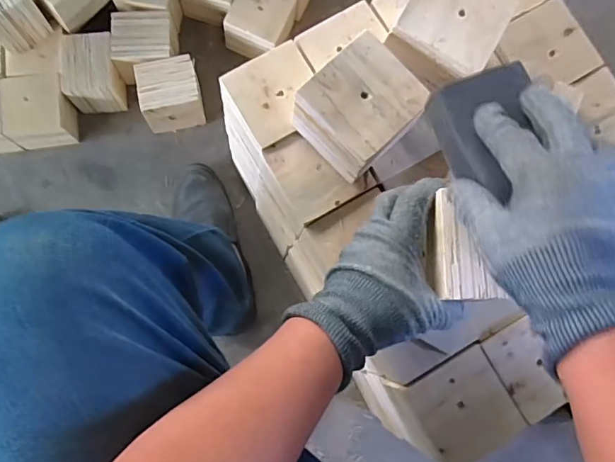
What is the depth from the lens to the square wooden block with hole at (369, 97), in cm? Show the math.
Edge pixels: (314, 148), (401, 63)
Actual size parallel to the image plane ≈ 11.8 cm
Size in the image = √((401 - 314)² + (148 - 63)²) = 122 px
Focal length ≈ 490 px
Depth = focal length · actual size / size in the image = 490 · 11.8 / 122 = 47.4 cm
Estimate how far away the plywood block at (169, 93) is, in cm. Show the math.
Edge pixels: (161, 59), (176, 131)
Actual size parallel to the image plane ≈ 12.0 cm
Size in the image = √((176 - 161)² + (131 - 59)²) = 74 px
Depth = focal length · actual size / size in the image = 490 · 12.0 / 74 = 79.5 cm
